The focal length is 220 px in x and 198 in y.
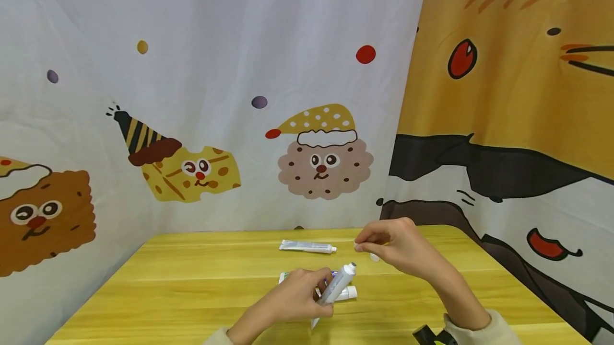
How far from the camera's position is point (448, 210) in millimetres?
722

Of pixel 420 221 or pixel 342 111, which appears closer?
pixel 342 111

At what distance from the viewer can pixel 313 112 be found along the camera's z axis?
55.5 cm

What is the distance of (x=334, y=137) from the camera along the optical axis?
0.587m

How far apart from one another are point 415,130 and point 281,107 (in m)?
0.364

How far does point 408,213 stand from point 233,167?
571mm

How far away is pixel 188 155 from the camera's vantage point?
1.978 ft

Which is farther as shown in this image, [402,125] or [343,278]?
[402,125]

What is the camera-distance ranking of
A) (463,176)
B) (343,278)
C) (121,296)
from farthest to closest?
(463,176) → (121,296) → (343,278)

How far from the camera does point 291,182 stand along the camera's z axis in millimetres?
647

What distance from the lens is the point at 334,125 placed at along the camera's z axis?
0.572 meters

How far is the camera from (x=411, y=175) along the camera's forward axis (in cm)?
66.7

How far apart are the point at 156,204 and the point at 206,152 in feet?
0.813

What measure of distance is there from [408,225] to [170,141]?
22.91 inches

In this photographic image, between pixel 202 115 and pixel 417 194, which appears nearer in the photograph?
pixel 202 115

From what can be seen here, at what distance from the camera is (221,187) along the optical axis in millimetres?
658

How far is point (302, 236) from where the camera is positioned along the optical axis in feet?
2.323

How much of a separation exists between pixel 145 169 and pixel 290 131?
0.415 meters

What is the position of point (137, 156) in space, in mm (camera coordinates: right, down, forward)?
(-440, -48, 589)

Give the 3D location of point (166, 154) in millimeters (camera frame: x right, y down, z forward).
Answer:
(-364, -54, 589)

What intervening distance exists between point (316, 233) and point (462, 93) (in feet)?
1.940

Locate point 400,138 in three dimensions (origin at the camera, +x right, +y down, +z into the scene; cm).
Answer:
(26.3, -10.5, 62.1)

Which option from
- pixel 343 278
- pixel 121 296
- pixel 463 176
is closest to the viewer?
pixel 343 278
